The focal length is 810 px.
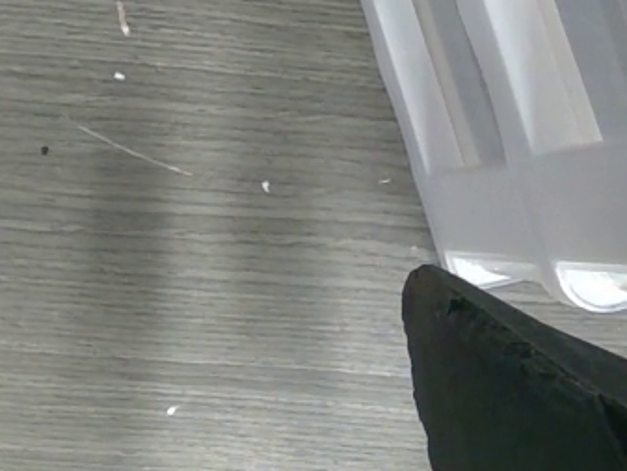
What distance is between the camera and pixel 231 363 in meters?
0.244

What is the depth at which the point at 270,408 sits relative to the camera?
0.246 metres

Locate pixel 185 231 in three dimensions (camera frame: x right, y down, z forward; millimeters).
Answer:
(-39, -1, 241)

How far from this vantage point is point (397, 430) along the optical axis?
254mm

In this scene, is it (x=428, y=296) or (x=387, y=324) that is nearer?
(x=428, y=296)

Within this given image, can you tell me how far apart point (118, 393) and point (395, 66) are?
0.127 m

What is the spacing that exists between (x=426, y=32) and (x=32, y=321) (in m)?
0.141

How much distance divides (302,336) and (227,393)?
0.028 m

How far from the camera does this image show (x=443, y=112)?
239 millimetres

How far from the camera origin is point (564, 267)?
0.613 feet

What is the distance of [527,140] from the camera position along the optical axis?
7.13 inches

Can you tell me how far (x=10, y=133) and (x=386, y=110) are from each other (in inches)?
4.53

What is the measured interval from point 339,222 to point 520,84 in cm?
8.6

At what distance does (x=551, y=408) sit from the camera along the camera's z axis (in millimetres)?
98

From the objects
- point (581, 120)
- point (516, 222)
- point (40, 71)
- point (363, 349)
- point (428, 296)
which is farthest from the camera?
point (363, 349)

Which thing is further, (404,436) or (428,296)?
(404,436)

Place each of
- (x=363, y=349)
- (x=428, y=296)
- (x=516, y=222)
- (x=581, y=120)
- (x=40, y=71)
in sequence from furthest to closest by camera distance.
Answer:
(x=363, y=349)
(x=40, y=71)
(x=516, y=222)
(x=581, y=120)
(x=428, y=296)

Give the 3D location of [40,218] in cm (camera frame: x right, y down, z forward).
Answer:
(-8.2, -0.5, 23.2)

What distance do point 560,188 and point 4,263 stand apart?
0.153 meters

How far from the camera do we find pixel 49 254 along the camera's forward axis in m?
0.232

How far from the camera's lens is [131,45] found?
23.7 cm

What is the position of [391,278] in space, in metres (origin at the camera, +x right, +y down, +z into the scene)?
(0.022, 0.013, 0.254)

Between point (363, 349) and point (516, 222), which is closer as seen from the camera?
point (516, 222)
